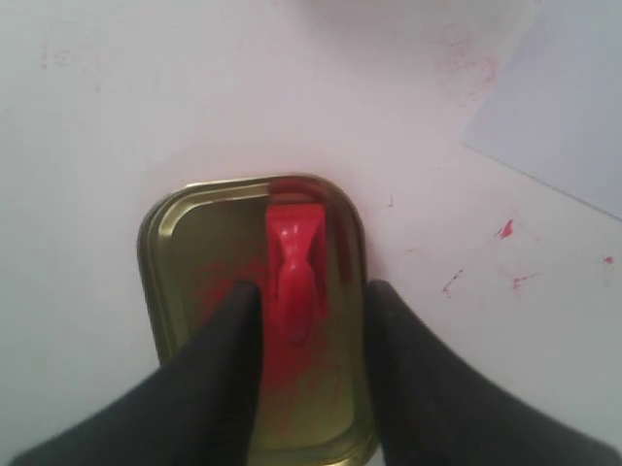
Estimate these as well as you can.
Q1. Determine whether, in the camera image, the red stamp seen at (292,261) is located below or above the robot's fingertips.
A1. The red stamp seen at (292,261) appears above the robot's fingertips in the camera image.

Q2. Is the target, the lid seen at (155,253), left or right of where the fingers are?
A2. Confirmed: left.

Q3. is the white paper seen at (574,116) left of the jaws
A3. No.

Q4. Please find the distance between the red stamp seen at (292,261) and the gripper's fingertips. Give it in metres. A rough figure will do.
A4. Roughly 0.04 m.

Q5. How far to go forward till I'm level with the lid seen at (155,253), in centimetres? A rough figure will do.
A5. 7 cm more.

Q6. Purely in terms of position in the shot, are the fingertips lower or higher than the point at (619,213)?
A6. In the shot, the fingertips appear lower than the point at (619,213).

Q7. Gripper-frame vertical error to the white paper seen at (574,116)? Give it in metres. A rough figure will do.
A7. Shift 0.04 m up.

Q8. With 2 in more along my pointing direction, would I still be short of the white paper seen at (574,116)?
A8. Yes.

